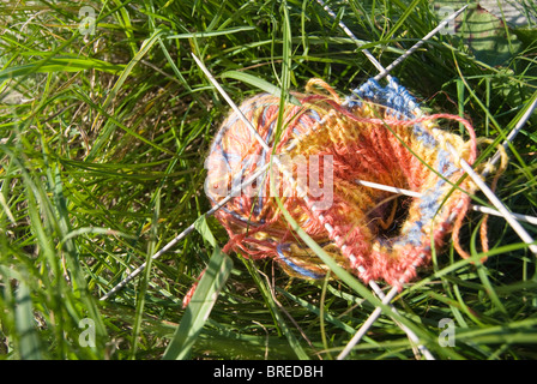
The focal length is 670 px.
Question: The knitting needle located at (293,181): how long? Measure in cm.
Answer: 19.1

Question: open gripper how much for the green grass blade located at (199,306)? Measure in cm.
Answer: 1.0

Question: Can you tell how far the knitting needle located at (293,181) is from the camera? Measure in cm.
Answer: 32.7

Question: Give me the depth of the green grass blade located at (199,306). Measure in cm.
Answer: 29.7

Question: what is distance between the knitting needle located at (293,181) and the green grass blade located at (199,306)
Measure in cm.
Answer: 7.6

